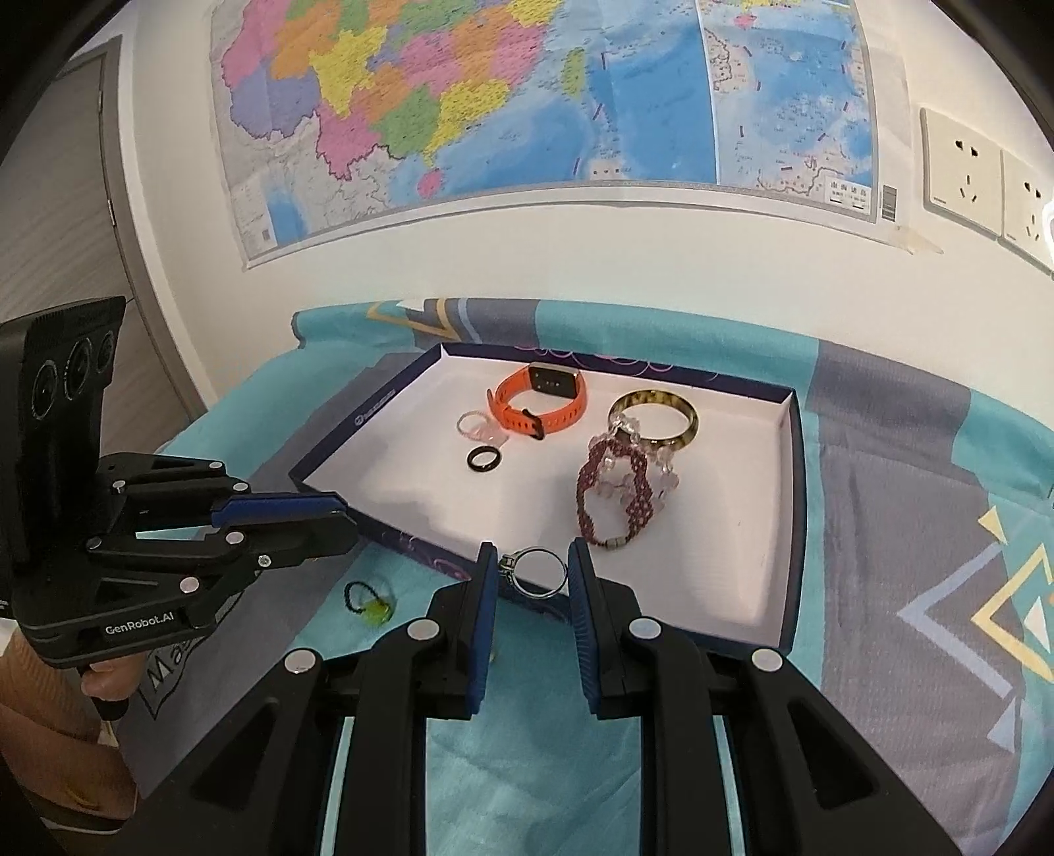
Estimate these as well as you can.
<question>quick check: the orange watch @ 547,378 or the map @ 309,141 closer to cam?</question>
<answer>The orange watch.</answer>
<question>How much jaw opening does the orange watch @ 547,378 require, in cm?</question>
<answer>About 6.9 centimetres.</answer>
